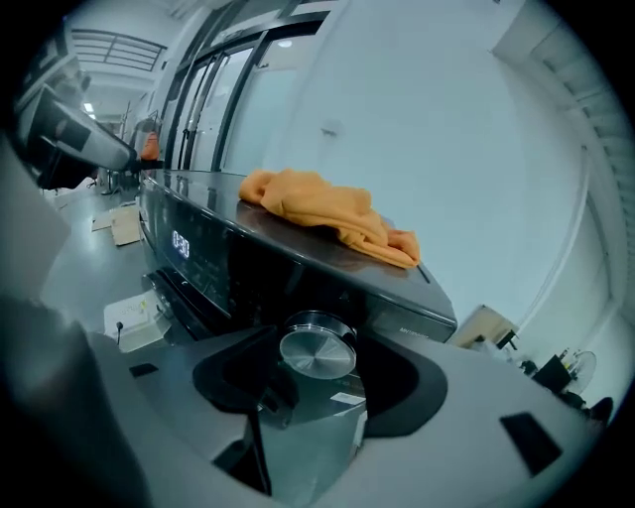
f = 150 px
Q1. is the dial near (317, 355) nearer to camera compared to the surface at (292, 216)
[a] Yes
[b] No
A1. [a]

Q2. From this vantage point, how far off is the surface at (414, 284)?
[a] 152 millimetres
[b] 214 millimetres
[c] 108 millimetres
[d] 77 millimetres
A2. [c]

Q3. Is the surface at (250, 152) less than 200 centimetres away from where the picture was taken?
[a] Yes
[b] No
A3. [a]

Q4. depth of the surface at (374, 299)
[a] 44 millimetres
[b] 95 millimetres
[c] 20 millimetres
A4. [b]

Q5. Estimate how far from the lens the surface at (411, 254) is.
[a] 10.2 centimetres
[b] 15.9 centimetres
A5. [b]

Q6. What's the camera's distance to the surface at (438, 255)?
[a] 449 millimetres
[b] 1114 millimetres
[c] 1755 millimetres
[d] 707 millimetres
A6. [d]

